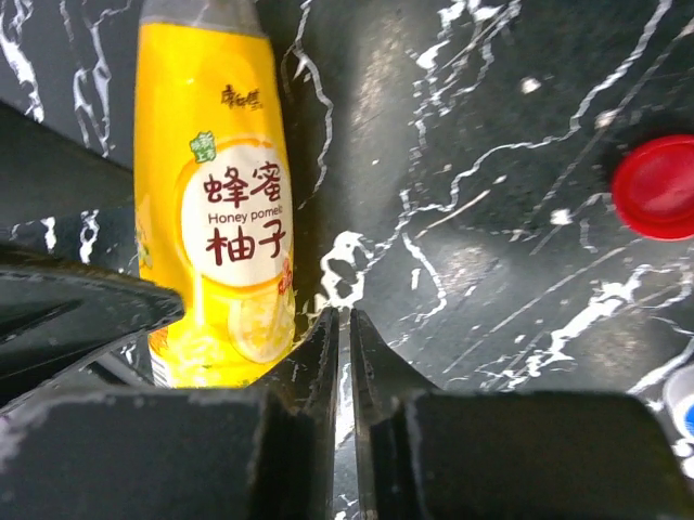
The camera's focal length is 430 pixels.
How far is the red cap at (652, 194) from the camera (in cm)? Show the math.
Physical size ~ 3.1 cm
Endpoints: (652, 141), (652, 237)
Size in pixels = 237 - 141 = 96 px
Depth = focal length * physical size / size in pixels = 430 * 3.1 / 96 = 13.9 cm
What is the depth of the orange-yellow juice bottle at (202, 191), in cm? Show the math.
Physical size ~ 5.8 cm
Endpoints: (136, 194), (290, 189)
Size in pixels = sqrt((290 - 136)**2 + (194 - 189)**2) = 154 px
Depth = focal length * physical size / size in pixels = 430 * 5.8 / 154 = 16.2 cm
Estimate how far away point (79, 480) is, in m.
0.030
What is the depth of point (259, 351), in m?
0.180
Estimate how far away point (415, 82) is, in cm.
15.8
